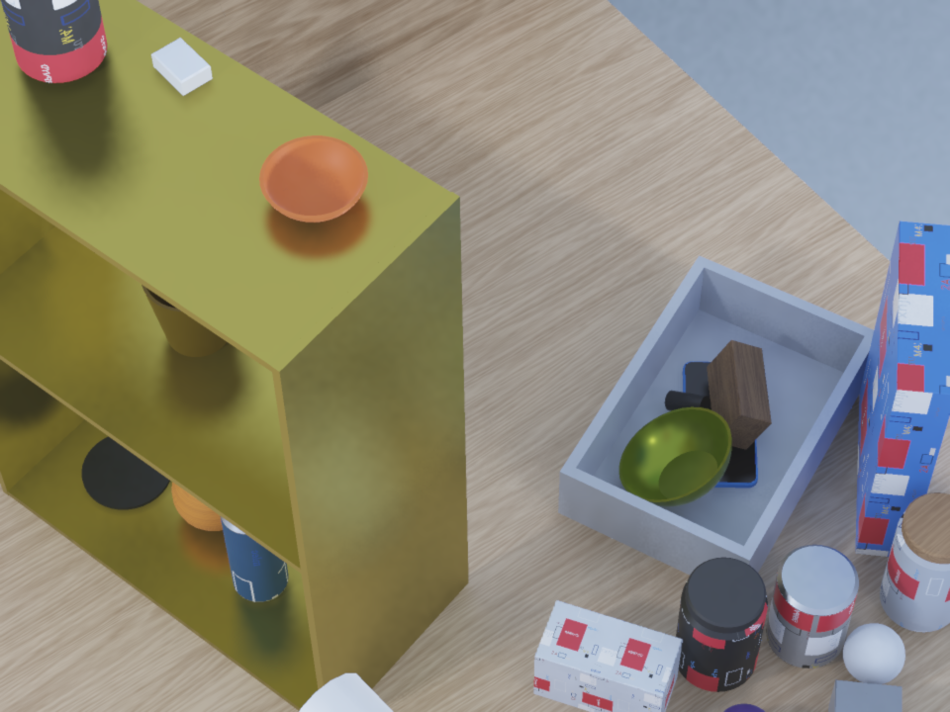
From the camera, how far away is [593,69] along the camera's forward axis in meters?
2.531

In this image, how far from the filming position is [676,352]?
2.297 m

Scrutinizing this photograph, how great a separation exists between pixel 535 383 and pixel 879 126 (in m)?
1.235

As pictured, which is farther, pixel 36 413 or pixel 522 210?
pixel 522 210

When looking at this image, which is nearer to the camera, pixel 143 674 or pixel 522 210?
pixel 143 674

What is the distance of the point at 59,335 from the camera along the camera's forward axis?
195.5 cm

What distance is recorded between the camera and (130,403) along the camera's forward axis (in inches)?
75.29

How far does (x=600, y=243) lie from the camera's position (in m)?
2.384

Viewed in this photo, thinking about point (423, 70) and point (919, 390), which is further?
point (423, 70)

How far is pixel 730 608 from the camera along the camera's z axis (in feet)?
6.501

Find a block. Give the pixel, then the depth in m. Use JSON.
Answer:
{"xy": [181, 66], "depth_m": 1.729}

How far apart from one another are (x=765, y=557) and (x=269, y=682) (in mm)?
489

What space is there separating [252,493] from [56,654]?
1.190 ft

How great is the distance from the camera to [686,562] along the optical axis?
6.995 ft

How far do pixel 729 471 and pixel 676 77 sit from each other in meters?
0.536

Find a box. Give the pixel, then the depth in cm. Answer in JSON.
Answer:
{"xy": [605, 663], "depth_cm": 200.8}

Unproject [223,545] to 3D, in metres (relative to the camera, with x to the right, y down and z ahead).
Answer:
(-0.244, 0.184, 2.162)

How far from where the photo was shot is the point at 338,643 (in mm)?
1949

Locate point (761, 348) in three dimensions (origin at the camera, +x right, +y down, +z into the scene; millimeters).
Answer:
(287, -7, 2232)
